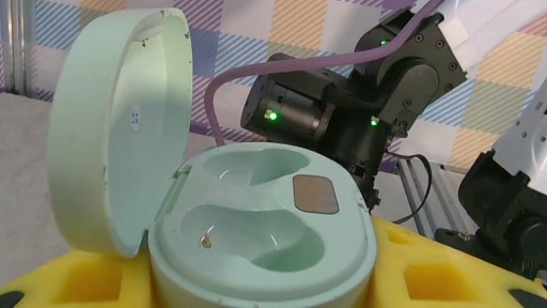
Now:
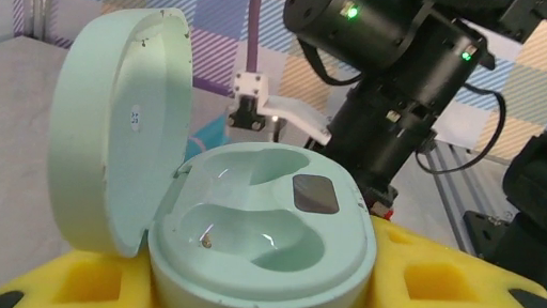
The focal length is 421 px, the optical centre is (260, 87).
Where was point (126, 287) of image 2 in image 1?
on the gripper
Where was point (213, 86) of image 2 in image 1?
[194, 125]
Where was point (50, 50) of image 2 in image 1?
[32, 104]
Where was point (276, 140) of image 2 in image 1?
hidden
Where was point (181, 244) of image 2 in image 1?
on the gripper
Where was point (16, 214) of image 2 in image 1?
[0, 276]
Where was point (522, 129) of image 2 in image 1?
[490, 141]
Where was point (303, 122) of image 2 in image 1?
hidden
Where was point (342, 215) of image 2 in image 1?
on the gripper
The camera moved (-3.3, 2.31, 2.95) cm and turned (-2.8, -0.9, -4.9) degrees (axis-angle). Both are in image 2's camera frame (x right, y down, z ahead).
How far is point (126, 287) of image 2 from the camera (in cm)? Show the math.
In image 1: it moves with the camera, so can't triangulate
Depth by eye ≈ 6.1 cm
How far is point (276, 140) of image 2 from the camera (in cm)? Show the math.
In image 1: hidden, so can't triangulate
Depth by eye ≈ 29.6 cm
